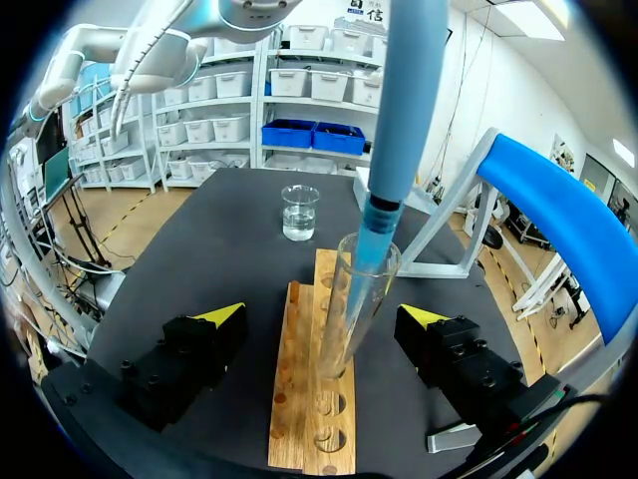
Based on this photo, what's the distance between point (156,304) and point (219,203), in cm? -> 28.9 cm
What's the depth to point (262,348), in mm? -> 218 mm
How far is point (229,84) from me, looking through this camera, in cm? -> 131.9 cm
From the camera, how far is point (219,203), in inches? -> 17.9 in
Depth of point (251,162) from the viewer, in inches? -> 68.8 in
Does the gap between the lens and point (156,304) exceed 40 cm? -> No
